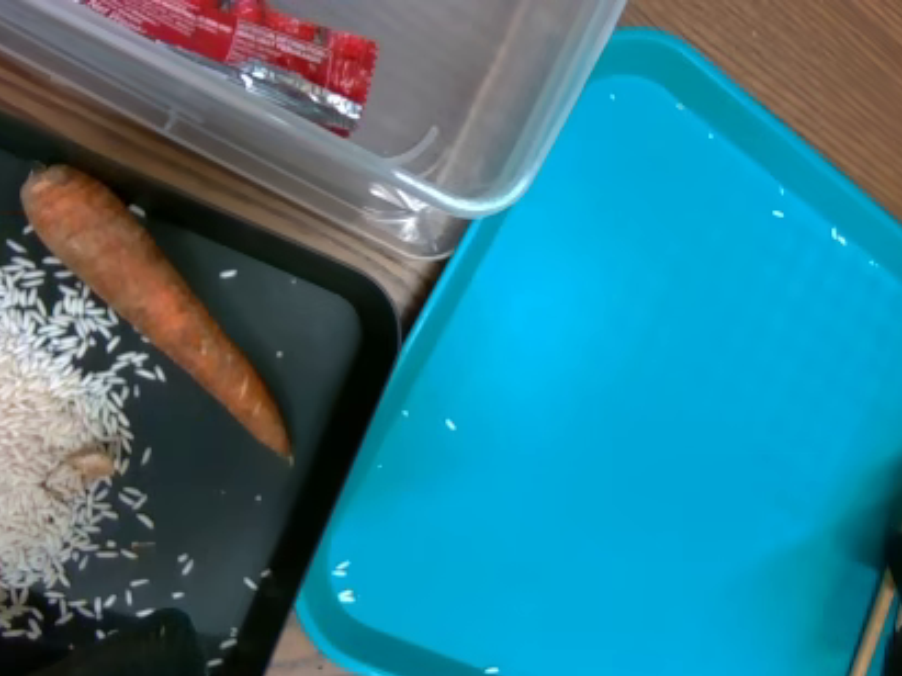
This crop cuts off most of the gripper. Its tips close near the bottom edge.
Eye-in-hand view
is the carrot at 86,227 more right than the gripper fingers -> no
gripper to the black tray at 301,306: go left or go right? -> left
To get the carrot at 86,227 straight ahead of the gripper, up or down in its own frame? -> up
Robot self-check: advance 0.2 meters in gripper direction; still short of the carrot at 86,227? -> no
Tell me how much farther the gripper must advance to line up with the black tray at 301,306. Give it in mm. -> 197 millimeters
